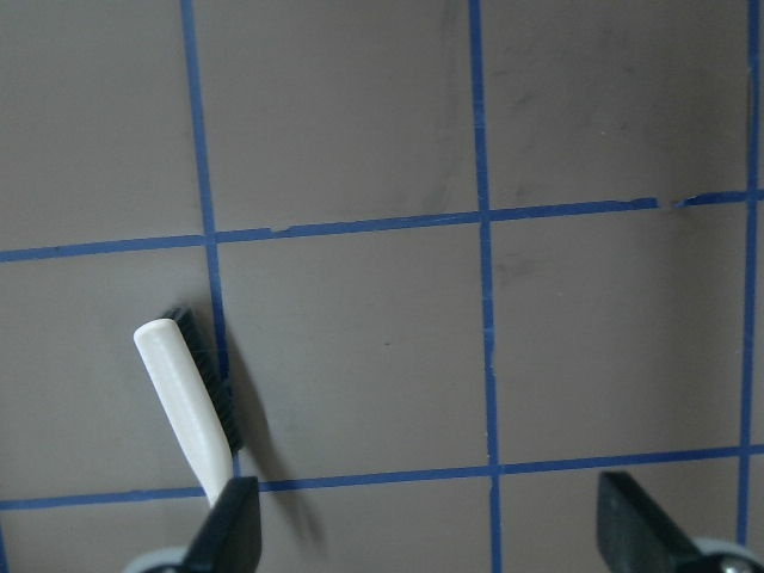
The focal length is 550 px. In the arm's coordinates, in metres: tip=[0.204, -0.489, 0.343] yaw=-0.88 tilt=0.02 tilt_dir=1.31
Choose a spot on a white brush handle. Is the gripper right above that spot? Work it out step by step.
White brush handle: at (160, 343)
Going straight down, the gripper lands at: (403, 321)
Gap right in the picture: about -0.198 m
Gap up in the picture: about -0.007 m
Picture right, in the arm's axes = (cos(yaw), sin(yaw)) = (cos(-0.88), sin(-0.88)) = (0.637, -0.771)
Picture up, in the arm's axes = (-sin(yaw), cos(yaw)) = (0.771, 0.637)
Move = gap right * picture right + gap up * picture up = -0.198 * (0.637, -0.771) + (-0.007) * (0.771, 0.637) = (-0.132, 0.148) m
New position = tip + move = (0.204, -0.489) + (-0.132, 0.148) = (0.072, -0.341) m
Distance to move = sqrt((-0.132)^2 + 0.148^2) = 0.198 m
Lined up (within 0.02 m)? 0.198 >= 0.02, so no
